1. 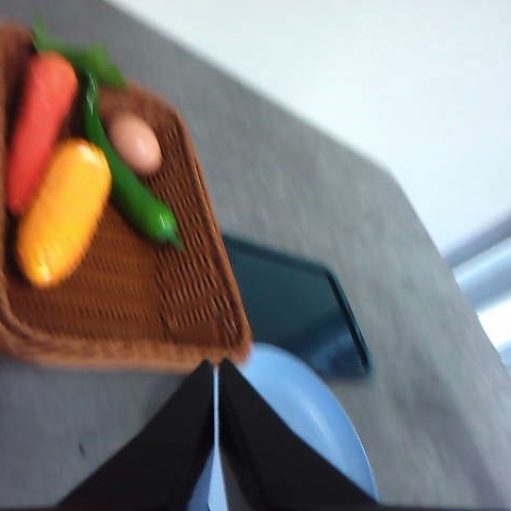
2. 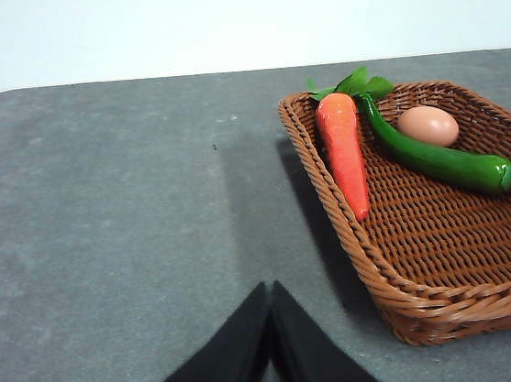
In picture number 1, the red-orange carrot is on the left.
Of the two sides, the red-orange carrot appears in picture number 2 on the right.
